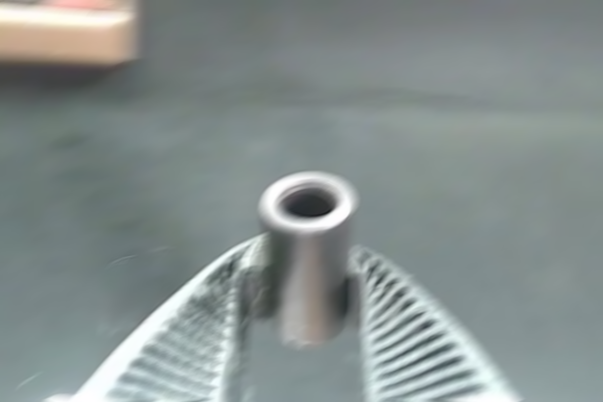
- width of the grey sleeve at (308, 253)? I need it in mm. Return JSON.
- {"value_mm": 19}
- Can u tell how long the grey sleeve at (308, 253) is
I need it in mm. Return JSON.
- {"value_mm": 41}
